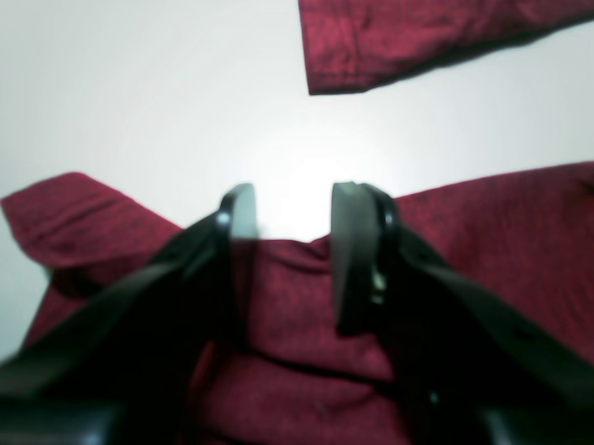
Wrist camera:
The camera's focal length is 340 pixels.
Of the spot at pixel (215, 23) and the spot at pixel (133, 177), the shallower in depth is the spot at pixel (133, 177).
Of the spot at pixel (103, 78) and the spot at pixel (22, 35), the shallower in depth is the spot at pixel (103, 78).
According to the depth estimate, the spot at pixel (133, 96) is 165 millimeters from the camera.
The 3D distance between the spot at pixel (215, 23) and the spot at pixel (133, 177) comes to 95 millimeters.
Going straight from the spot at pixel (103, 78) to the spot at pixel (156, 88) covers 34 millimeters.
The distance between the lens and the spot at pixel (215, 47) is 170 millimeters.
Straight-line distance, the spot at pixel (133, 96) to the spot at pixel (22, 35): 105 millimeters.
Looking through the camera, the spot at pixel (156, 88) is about 165 millimeters away.
